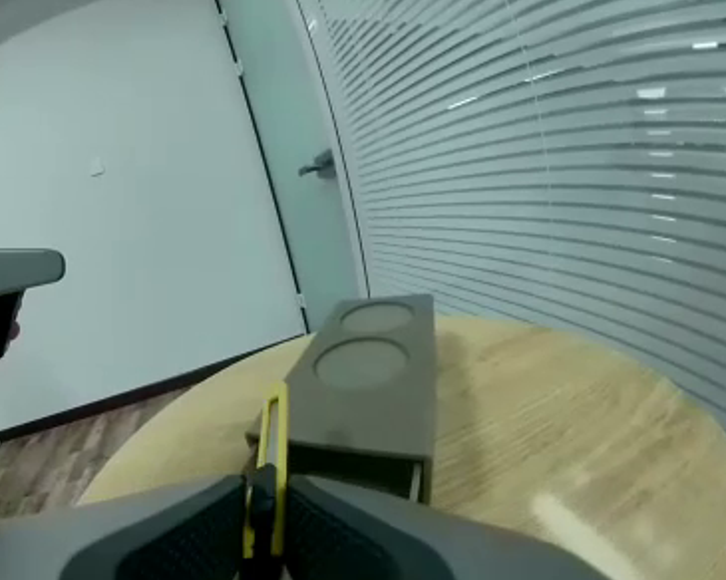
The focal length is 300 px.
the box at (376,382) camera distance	0.217 m.
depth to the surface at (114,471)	0.202 m.
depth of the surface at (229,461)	0.226 m.
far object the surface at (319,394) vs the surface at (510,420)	The surface at (510,420).
